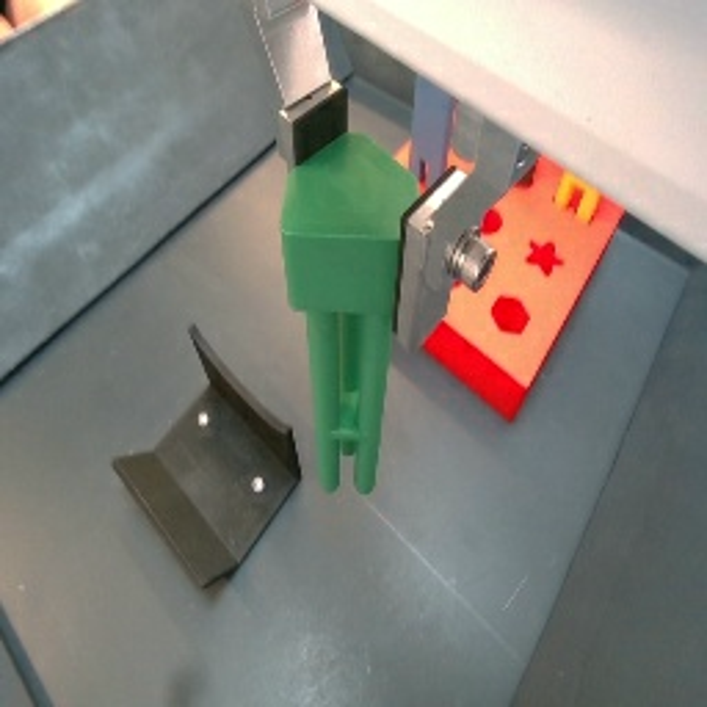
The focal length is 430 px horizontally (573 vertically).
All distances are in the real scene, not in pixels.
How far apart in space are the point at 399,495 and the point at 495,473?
0.292 ft

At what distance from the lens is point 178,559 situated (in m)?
0.33

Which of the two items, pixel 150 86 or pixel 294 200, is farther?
pixel 150 86

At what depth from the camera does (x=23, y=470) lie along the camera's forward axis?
15.71 inches

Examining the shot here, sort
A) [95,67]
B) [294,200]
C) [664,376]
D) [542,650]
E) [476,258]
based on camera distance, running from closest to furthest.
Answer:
[476,258], [294,200], [542,650], [664,376], [95,67]

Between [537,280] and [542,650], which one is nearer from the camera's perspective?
[542,650]

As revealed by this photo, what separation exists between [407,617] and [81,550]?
0.28m

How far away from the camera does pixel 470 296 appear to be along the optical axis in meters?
0.41

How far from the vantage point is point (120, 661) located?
329 millimetres

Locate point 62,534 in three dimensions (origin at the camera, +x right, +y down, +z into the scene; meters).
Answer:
(-0.248, 0.119, 0.373)

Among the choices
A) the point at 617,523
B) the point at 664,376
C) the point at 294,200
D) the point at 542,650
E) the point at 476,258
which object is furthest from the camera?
the point at 664,376

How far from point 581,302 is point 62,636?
53.9cm

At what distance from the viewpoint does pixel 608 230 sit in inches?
17.33

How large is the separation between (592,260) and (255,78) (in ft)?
1.48

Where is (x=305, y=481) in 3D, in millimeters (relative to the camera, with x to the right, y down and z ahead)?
(-36, 87, 388)

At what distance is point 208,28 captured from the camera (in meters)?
0.55

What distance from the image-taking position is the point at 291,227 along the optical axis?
11.9 centimetres

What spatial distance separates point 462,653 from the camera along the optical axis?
326mm

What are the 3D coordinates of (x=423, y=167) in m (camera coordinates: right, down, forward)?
(0.086, -0.153, 0.471)

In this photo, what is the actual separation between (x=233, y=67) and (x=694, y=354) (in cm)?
57.6

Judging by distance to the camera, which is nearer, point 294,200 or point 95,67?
point 294,200

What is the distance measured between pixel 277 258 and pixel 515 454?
11.87 inches

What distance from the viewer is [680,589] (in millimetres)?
282
